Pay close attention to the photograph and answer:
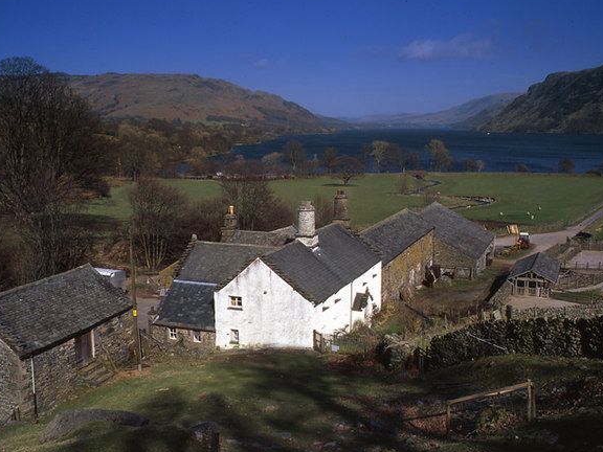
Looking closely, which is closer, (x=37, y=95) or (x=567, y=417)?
(x=567, y=417)

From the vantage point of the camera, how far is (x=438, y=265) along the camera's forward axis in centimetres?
4377

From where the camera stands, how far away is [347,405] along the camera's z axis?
1753 cm

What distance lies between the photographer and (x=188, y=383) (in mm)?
21797

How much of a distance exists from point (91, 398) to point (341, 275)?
1309cm

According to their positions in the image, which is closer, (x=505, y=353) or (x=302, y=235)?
(x=505, y=353)

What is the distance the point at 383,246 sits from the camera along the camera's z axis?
37.1m

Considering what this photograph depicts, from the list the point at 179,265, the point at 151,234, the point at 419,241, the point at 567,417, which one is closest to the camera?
the point at 567,417

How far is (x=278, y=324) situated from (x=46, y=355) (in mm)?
9888

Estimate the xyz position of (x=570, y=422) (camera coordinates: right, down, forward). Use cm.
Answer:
(583, 426, 1215)

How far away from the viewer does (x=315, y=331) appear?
84.7 ft

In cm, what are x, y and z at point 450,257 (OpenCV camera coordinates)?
(1153, 247, 4352)

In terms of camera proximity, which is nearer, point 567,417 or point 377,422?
point 567,417

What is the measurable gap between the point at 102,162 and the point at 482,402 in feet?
131

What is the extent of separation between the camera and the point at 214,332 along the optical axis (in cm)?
2756

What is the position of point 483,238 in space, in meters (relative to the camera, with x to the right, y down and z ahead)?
(15.57, 1.04, 48.28)

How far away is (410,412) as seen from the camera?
621 inches

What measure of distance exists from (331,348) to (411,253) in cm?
1604

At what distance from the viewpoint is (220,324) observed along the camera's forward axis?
27407mm

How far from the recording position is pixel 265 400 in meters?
18.7

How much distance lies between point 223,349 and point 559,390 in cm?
1658

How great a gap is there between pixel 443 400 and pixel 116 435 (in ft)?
29.6

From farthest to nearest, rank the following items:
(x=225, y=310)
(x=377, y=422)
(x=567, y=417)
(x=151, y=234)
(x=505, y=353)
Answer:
1. (x=151, y=234)
2. (x=225, y=310)
3. (x=505, y=353)
4. (x=377, y=422)
5. (x=567, y=417)
